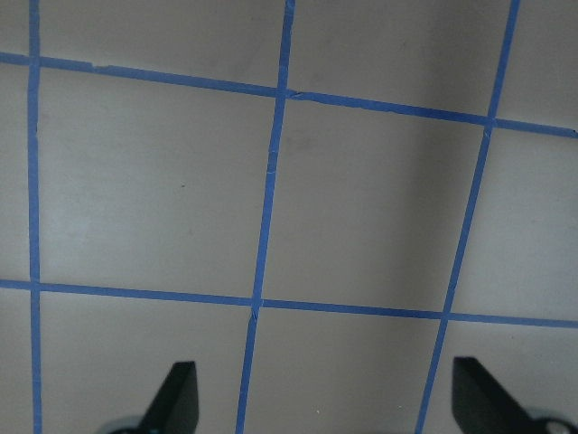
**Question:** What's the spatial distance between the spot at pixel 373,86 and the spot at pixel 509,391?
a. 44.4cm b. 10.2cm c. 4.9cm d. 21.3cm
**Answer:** a

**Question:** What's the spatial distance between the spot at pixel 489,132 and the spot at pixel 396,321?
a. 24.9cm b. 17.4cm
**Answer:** a

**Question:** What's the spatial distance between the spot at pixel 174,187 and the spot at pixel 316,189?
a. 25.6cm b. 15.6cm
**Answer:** b

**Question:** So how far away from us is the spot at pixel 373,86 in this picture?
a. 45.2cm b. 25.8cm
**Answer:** a

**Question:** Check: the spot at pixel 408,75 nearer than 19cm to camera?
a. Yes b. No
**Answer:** b

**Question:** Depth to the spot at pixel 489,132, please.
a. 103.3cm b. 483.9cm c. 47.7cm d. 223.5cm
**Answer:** c

